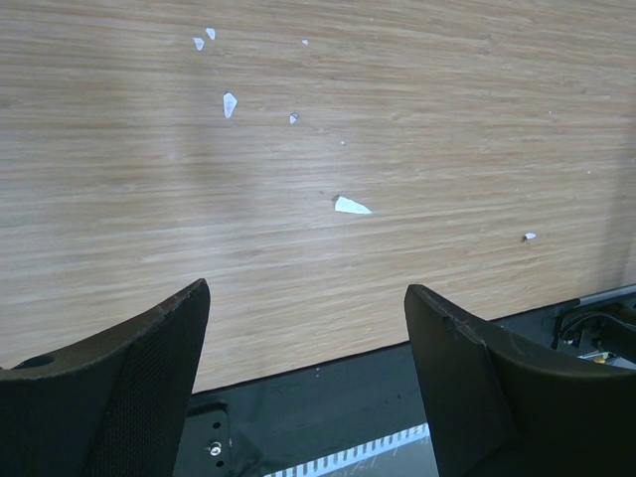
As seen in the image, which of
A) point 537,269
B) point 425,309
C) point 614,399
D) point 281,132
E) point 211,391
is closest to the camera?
point 614,399

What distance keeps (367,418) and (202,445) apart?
6.44 inches

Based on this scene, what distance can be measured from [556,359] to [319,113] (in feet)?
0.831

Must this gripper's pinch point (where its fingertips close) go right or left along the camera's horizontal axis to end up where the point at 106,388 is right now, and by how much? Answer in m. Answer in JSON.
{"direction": "left", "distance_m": 0.037}

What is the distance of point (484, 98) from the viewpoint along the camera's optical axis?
352 millimetres

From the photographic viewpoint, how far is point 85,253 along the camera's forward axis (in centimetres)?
25.5

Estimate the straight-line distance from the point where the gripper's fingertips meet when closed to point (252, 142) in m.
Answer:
0.164

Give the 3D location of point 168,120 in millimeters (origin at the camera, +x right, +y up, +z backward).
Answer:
(-99, 79, -254)

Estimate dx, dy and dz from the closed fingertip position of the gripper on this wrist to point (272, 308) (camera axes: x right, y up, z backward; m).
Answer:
(-0.035, -0.038, -0.173)

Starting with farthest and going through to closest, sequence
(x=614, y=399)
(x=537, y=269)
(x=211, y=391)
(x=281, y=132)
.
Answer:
(x=537, y=269) → (x=211, y=391) → (x=281, y=132) → (x=614, y=399)

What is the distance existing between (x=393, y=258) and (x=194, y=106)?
210mm

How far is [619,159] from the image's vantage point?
0.454 meters

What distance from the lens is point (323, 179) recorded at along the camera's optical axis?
309 millimetres

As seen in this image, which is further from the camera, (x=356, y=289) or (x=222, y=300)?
(x=356, y=289)

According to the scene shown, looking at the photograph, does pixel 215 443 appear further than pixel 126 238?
Yes

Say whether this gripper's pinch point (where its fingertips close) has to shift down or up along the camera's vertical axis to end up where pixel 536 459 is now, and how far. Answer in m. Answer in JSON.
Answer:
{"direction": "down", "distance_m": 0.020}

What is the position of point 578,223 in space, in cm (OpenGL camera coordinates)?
(30.7, 2.1, -45.6)

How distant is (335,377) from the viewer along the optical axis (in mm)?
367

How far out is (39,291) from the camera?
0.820ft

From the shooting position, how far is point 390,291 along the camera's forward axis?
0.368 meters

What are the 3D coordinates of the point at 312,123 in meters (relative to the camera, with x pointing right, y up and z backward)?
(-0.005, 0.088, -0.294)

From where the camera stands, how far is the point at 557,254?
0.456 meters

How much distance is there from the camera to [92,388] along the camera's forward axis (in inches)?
2.71

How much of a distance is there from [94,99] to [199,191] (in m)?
0.083

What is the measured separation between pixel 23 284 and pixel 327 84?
246 mm

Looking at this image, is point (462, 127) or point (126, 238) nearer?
point (126, 238)

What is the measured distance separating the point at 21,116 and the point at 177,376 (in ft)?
0.670
